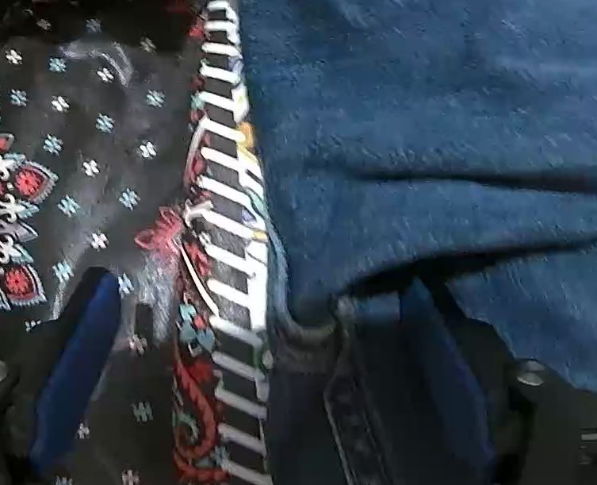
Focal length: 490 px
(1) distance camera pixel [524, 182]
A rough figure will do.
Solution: approximately 10 cm
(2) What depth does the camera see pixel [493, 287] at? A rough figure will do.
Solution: approximately 10 cm
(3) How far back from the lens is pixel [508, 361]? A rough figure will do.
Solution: approximately 8 cm
